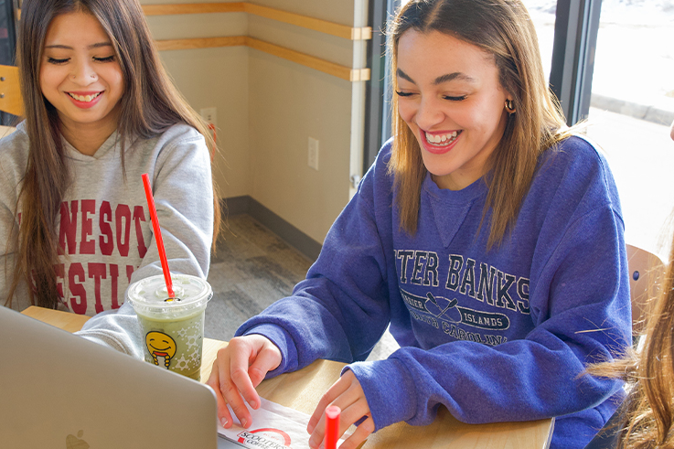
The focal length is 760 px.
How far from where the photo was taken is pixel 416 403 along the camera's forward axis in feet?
2.96

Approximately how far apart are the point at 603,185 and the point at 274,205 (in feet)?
8.25

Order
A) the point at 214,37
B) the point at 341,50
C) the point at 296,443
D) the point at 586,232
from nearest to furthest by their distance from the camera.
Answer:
the point at 296,443
the point at 586,232
the point at 341,50
the point at 214,37

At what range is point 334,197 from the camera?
3056 mm

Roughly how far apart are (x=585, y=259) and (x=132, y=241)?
2.77ft

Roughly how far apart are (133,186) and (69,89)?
0.69 feet

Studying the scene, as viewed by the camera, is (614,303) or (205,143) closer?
(614,303)

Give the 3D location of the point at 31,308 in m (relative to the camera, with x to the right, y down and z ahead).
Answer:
(-0.50, 0.14, 1.25)

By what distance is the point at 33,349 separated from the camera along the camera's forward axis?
0.68m

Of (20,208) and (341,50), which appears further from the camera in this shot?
(341,50)

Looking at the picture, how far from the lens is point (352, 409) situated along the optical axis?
88 centimetres

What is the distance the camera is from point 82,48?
1.42 meters

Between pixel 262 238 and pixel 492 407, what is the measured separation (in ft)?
8.66

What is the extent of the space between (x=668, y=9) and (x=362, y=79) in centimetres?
120

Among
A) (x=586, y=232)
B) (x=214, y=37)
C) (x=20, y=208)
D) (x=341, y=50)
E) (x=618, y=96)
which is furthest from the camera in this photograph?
(x=214, y=37)

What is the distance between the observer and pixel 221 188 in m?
3.65

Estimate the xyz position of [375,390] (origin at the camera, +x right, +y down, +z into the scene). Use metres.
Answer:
(0.05, 0.19, 0.88)

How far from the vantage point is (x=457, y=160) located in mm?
1184

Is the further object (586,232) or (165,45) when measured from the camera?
(165,45)

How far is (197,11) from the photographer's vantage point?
337cm

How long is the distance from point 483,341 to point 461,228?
185 millimetres

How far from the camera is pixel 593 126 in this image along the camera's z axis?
1.28 metres

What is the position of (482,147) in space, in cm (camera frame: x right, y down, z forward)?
(23, -12, 120)
